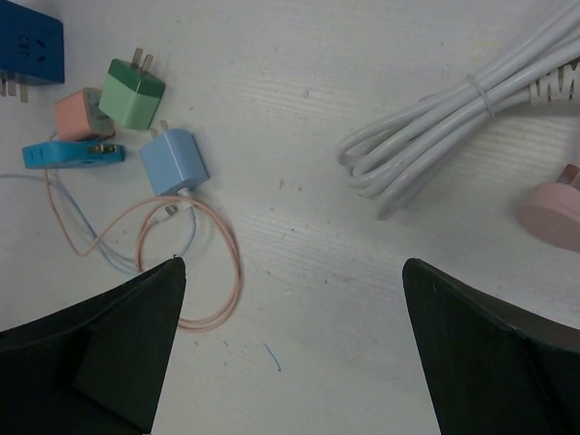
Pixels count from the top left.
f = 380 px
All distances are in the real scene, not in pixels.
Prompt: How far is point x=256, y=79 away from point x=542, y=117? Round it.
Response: 19 cm

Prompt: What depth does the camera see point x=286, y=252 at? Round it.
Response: 28 cm

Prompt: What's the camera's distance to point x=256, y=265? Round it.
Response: 30 cm

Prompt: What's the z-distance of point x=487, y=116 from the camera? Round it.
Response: 19 cm

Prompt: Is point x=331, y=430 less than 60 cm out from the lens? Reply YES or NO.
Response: YES

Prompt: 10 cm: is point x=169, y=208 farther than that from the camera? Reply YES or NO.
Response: YES

